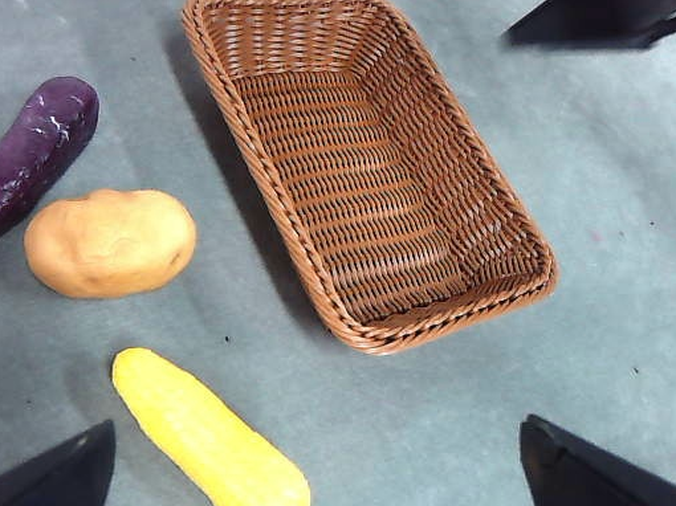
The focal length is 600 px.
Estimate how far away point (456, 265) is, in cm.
47.8
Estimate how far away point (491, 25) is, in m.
0.674
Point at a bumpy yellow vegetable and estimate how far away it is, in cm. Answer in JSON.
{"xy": [211, 441], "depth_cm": 31.5}
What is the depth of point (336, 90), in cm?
52.4
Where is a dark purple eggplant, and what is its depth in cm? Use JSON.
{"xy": [7, 174], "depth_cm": 35.0}
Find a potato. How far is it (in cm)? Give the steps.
Pixel: (110, 241)
Edges: (110, 190), (110, 297)
Size in pixels = 297 - 190 = 107 px
Actual size ≈ 6.1 cm
Distance from the camera = focal length × actual size / size in pixels = 600 × 6.1 / 107 = 34.2 cm
